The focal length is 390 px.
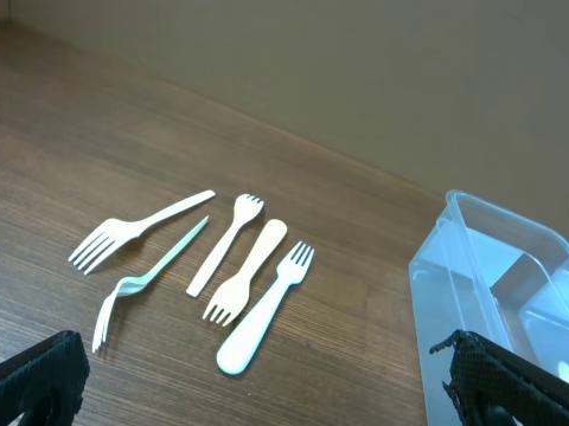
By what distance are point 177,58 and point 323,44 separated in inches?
9.08

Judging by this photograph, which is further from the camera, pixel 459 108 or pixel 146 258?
pixel 459 108

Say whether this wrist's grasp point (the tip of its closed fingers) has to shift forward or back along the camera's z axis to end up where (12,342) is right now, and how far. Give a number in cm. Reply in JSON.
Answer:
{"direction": "forward", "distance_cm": 13.2}

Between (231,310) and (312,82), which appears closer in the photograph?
(231,310)

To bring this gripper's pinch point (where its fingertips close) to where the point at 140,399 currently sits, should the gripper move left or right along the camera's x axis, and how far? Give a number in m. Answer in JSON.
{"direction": "left", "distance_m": 0.083}

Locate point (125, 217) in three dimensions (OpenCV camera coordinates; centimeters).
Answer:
(-14.6, 0.4, 34.5)

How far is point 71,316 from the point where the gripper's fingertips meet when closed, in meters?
0.214

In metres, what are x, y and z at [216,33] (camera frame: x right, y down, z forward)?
(-0.102, -0.268, 0.569)

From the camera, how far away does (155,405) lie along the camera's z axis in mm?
230

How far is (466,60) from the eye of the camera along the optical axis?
0.524 meters

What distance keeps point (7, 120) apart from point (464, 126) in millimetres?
585

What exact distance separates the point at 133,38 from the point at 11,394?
644mm

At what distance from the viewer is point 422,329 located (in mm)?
353

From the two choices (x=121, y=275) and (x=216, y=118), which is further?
(x=216, y=118)

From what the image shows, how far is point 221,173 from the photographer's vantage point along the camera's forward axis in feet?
1.504

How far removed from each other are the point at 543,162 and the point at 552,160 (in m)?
0.012

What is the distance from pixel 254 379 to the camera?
26.7cm

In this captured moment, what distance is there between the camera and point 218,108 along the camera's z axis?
0.605 m

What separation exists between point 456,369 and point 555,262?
38.2cm

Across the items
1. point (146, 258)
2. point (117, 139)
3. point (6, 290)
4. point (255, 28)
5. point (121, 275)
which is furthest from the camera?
point (255, 28)

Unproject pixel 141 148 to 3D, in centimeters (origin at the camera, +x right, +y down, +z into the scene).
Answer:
(-16.6, -7.5, 44.1)

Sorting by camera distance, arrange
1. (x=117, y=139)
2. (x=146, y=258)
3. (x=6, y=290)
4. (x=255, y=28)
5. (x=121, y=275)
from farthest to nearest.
1. (x=255, y=28)
2. (x=117, y=139)
3. (x=146, y=258)
4. (x=121, y=275)
5. (x=6, y=290)

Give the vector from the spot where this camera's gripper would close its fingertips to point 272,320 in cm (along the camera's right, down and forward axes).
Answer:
(-0.6, 5.3, 21.8)

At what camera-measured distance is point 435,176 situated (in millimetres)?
620

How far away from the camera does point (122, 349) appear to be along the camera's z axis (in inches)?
9.81

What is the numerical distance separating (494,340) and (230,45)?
20.34 inches

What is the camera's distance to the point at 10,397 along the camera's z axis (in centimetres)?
6.7
